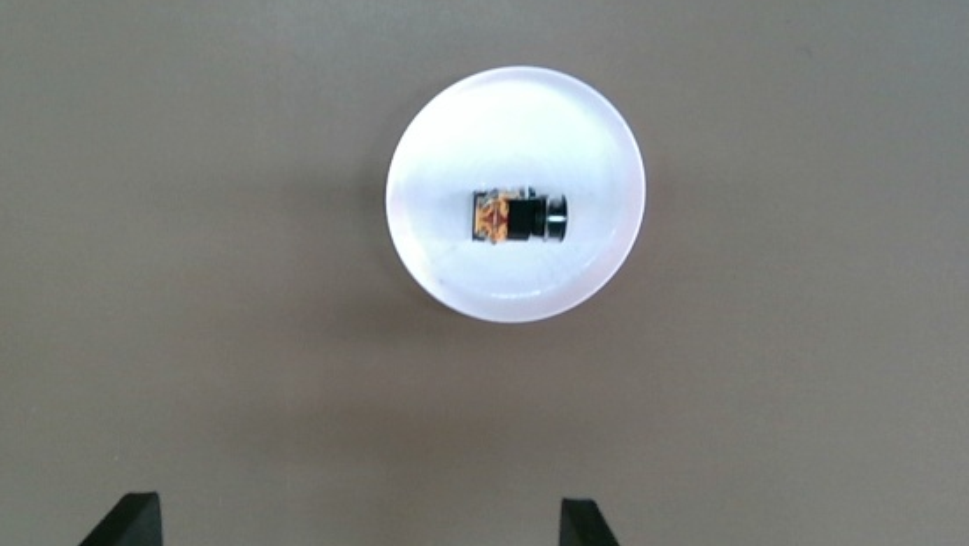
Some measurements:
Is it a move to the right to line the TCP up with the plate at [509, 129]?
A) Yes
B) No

A)

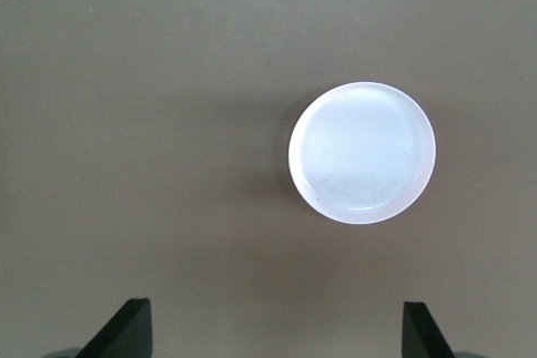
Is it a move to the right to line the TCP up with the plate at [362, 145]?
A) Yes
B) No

A)

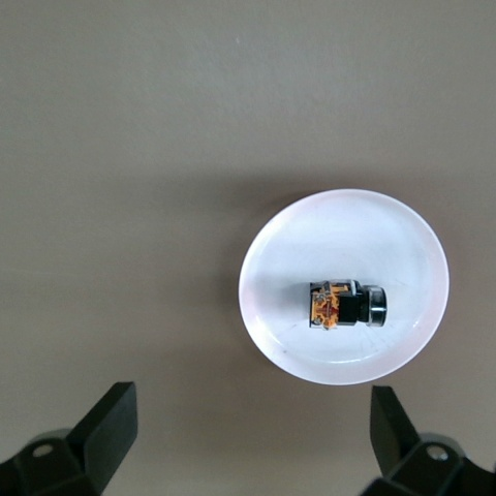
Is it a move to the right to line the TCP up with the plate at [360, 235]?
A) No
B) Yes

B)

